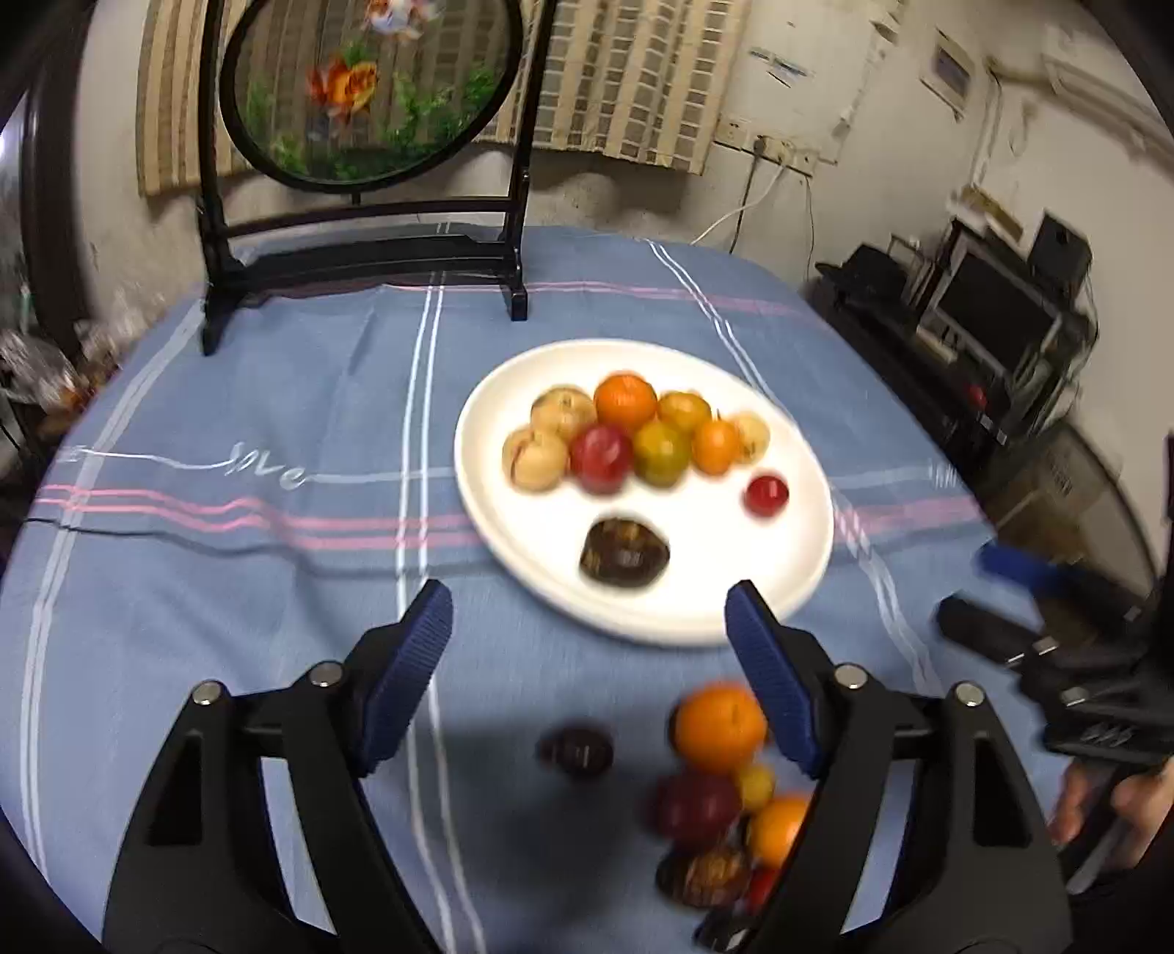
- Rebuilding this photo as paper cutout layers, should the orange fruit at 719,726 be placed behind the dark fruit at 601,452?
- No.
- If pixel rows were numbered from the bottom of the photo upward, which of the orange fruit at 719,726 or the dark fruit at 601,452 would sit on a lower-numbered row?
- The orange fruit.
